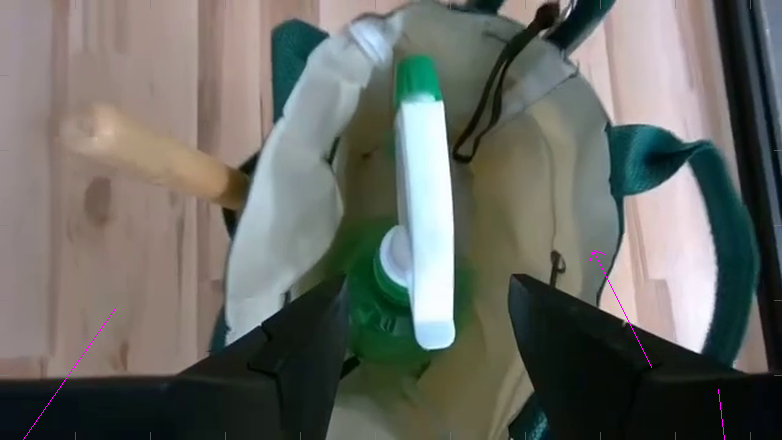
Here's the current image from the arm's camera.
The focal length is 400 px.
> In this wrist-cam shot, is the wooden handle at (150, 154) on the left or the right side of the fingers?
My answer: left.
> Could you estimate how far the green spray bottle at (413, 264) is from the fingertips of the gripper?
It's 0.02 m.
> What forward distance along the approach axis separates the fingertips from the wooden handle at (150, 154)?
Around 0.02 m forward.
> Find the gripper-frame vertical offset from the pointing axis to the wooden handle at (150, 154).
You need 0.03 m up.
